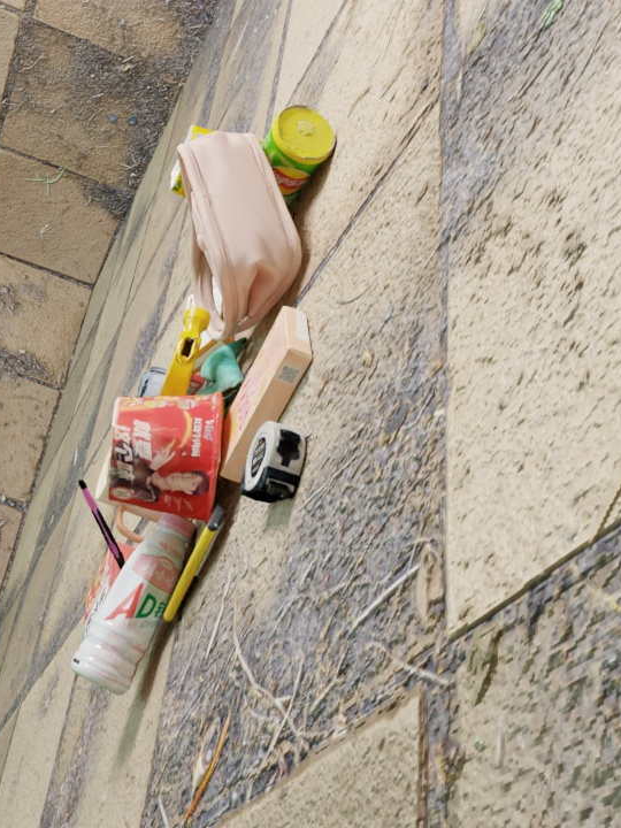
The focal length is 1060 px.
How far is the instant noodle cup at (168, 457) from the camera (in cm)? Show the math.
Edges: (191, 395), (191, 520)
Real size ≈ 12.9 cm
Size in pixels = 520 − 395 = 125 px
Depth = focal length × real size ÷ size in pixels = 1060 × 12.9 ÷ 125 = 109.4 cm
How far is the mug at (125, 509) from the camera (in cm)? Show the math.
Edges: (105, 451), (177, 516)
Real size ≈ 11.0 cm
Size in pixels = √((177 − 105)² + (516 − 451)²) = 97 px
Depth = focal length × real size ÷ size in pixels = 1060 × 11.0 ÷ 97 = 120.2 cm
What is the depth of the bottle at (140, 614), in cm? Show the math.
Edges: (178, 516), (94, 684)
Real size ≈ 20.0 cm
Size in pixels = √((178 − 94)² + (684 − 516)²) = 188 px
Depth = focal length × real size ÷ size in pixels = 1060 × 20.0 ÷ 188 = 112.8 cm
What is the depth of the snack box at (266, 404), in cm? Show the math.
Edges: (306, 315), (220, 476)
Real size ≈ 17.5 cm
Size in pixels = √((306 − 220)² + (476 − 315)²) = 183 px
Depth = focal length × real size ÷ size in pixels = 1060 × 17.5 ÷ 183 = 101.4 cm
